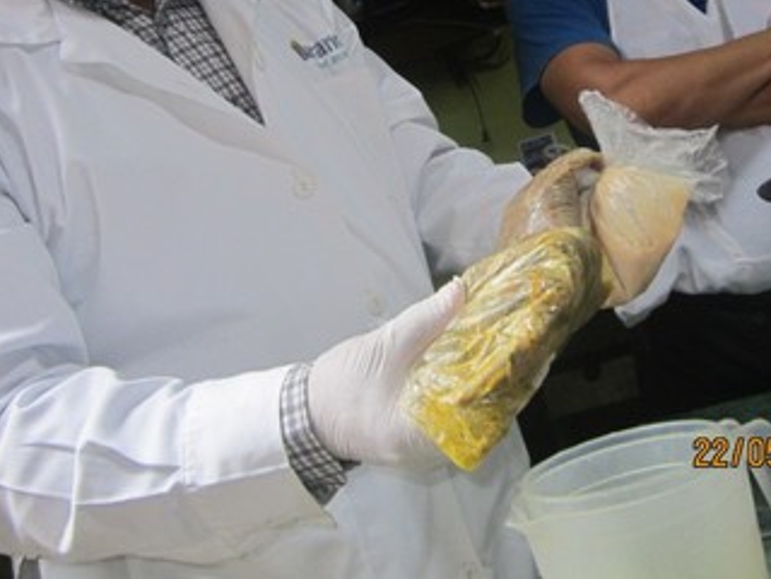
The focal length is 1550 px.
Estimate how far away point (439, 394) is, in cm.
94.1
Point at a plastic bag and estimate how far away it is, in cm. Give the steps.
Position in the image: (504, 341)
Edge pixels: (432, 440), (581, 230)
Size in pixels = √((581 - 432)² + (440 - 230)²) = 257 px
Physical size ≈ 15.8 cm
Depth = focal length · physical size / size in pixels = 1550 · 15.8 / 257 = 95.3 cm
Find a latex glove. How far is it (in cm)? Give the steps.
Position in the image: (379, 387)
Edge pixels: (343, 459), (451, 281)
Size in pixels = √((451 - 343)² + (459 - 281)²) = 208 px
Physical size ≈ 13.3 cm
Depth = focal length · physical size / size in pixels = 1550 · 13.3 / 208 = 99.1 cm
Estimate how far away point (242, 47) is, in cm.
138.3
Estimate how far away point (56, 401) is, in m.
1.025
